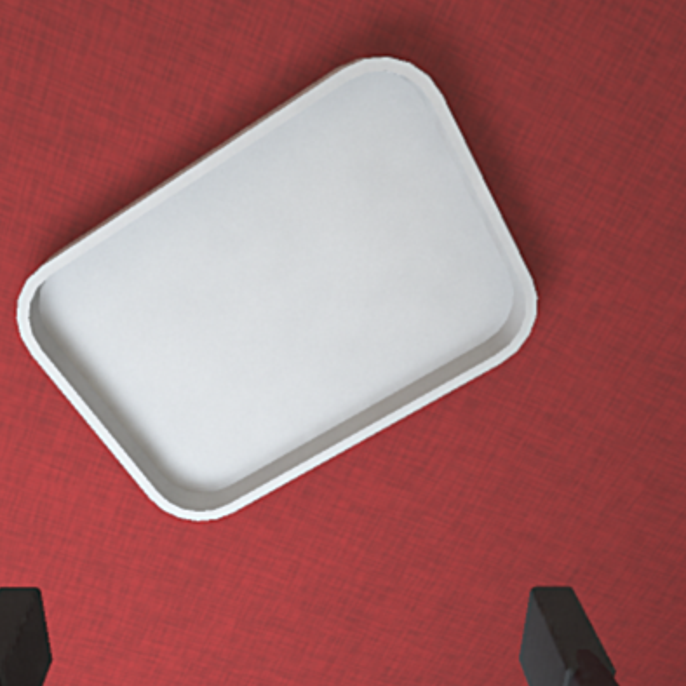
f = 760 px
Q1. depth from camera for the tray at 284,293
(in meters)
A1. Estimated at 0.340 m.

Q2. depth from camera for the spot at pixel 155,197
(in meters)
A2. Estimated at 0.302 m.

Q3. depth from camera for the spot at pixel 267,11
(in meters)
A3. Estimated at 0.304 m.

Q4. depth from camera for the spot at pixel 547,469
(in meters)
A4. Estimated at 0.391 m.

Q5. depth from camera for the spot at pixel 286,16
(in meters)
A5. Estimated at 0.305 m.

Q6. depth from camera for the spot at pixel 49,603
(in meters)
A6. Estimated at 0.387 m.

